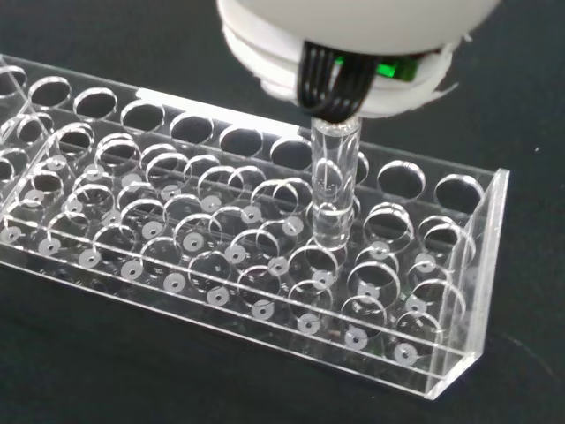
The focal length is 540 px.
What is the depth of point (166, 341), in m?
0.263
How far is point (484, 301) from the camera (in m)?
0.197
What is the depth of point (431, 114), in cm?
33.3
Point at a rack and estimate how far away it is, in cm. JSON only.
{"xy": [265, 264], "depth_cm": 26.3}
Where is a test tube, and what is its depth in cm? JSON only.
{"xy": [334, 193], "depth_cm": 19.8}
